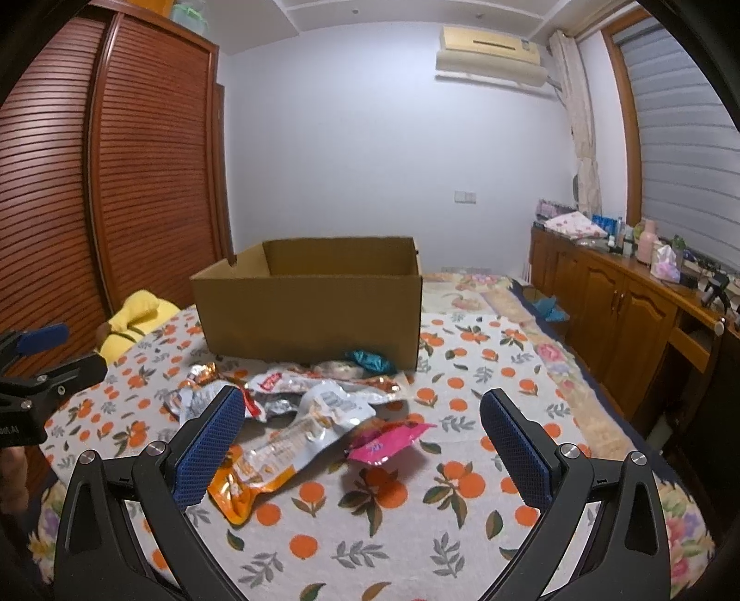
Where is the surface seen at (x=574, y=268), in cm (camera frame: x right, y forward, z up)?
(130.3, 139.0, 23.0)

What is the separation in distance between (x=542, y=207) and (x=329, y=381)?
2.22 meters

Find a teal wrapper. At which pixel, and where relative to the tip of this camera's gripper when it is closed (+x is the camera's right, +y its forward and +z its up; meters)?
(370, 361), offset (0.009, 0.199, -0.028)

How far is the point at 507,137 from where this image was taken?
1710 millimetres

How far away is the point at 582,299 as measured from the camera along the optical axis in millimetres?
1313

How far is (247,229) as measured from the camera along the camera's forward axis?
7.459ft

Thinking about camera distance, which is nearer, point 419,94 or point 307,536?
point 307,536

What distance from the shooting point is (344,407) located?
0.24m

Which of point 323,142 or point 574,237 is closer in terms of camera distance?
point 574,237

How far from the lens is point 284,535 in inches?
6.11

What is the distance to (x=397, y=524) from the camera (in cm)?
16.6

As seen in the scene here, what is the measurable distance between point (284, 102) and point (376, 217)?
124.2 cm

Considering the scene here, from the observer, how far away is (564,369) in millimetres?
705

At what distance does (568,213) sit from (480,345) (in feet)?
6.05

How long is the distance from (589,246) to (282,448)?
5.939ft

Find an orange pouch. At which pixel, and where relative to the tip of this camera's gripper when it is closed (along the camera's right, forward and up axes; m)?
(241, 486), offset (-0.098, 0.051, -0.108)

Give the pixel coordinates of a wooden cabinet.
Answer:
(621, 305)

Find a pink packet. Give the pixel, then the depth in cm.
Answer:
(389, 442), 19.5 cm

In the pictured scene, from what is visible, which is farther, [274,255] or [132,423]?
[274,255]

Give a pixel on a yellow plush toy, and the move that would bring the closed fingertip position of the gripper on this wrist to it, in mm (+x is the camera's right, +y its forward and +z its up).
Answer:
(134,319), offset (-630, 474, -1)

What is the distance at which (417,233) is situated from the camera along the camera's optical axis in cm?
213.7

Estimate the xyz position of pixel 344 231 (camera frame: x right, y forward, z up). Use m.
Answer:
(-0.138, 2.194, 0.590)

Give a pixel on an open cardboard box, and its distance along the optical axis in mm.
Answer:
(310, 305), 326 mm
